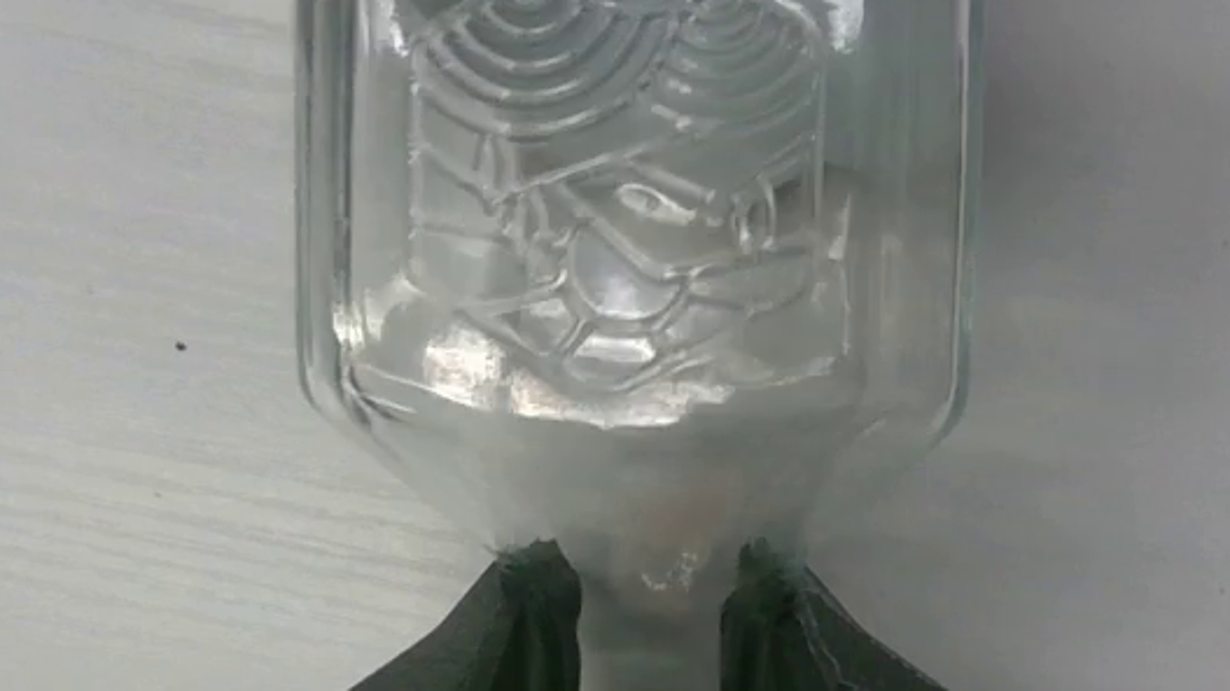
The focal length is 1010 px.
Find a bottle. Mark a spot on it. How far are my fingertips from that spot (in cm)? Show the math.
Where the fingertips would meet: at (653, 567), depth ≈ 15.0 cm
Bottle: at (638, 82), depth ≈ 14.7 cm
Ahead = object depth - fingertip depth = 14.7 - 15.0 = -0.3 cm
Right of the fingertips ≈ -0.2 cm
Down from the fingertips ≈ -7.1 cm
Distance = √(ahead² + right² + down²) = √((-0.3)² + (-0.2)² + (-7.1)²) = 7.1 cm
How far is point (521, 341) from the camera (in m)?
0.150
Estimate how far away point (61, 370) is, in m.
0.153
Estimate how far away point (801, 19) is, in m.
0.150
